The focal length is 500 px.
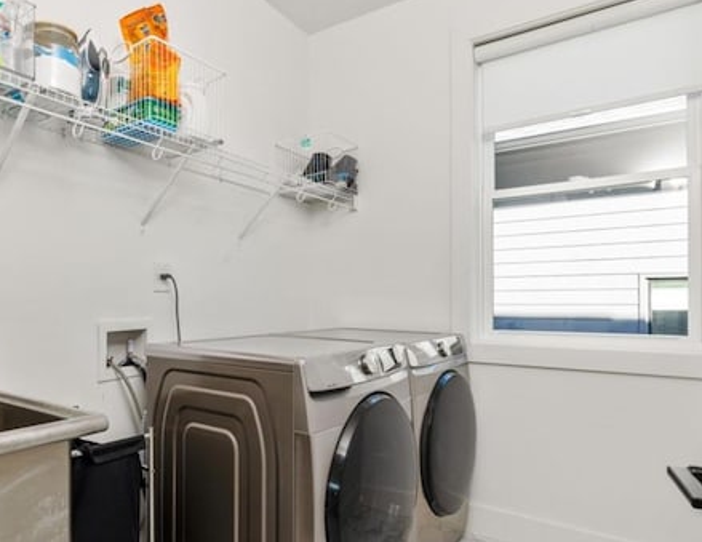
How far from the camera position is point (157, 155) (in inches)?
70.3

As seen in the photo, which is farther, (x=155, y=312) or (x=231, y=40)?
(x=231, y=40)

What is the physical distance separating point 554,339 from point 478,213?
684mm

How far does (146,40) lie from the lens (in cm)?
157

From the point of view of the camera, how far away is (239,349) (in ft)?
5.13

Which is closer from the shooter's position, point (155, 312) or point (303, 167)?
point (155, 312)

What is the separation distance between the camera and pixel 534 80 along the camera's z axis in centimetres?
248

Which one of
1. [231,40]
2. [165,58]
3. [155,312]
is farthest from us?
[231,40]

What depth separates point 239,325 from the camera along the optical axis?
7.68ft

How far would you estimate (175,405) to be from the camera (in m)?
1.56

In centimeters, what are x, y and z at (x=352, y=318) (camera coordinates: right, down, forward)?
(0, 27, 279)

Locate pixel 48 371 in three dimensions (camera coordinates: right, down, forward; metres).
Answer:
(-0.99, 0.33, 1.52)

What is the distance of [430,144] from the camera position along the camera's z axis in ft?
8.61

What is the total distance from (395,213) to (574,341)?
1045 millimetres

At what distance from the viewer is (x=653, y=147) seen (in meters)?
2.32

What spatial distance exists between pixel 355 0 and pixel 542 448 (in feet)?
7.89

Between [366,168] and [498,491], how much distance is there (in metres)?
1.76

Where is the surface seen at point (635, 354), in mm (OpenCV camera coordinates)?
(1143, 345, 2169)

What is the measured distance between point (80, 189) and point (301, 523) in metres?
1.31

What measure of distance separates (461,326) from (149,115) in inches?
66.0

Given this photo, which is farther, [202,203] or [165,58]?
[202,203]

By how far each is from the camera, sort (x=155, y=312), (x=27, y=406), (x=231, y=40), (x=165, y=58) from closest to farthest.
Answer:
(x=27, y=406)
(x=165, y=58)
(x=155, y=312)
(x=231, y=40)

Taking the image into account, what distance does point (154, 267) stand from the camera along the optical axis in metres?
1.93
